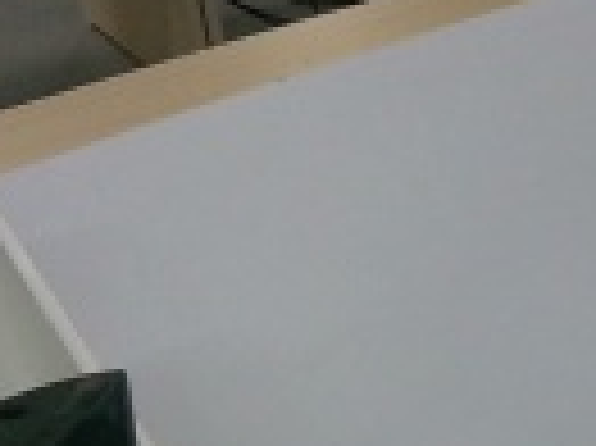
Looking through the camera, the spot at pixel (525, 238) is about 0.35 m away.
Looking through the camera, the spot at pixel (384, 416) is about 0.28 m away.
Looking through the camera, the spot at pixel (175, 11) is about 1.84 m away.
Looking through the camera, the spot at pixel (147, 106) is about 0.51 m away.
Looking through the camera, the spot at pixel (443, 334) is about 0.31 m away.
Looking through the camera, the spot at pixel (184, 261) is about 0.36 m away.
